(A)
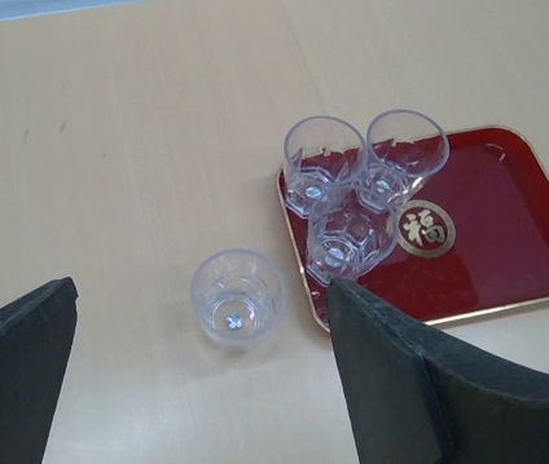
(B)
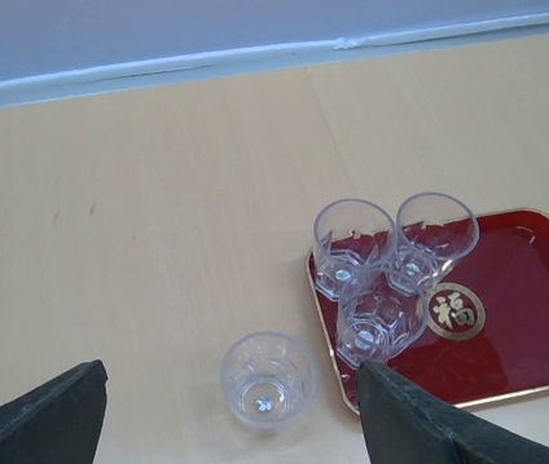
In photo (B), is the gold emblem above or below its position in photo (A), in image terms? Below
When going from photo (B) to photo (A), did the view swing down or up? Down
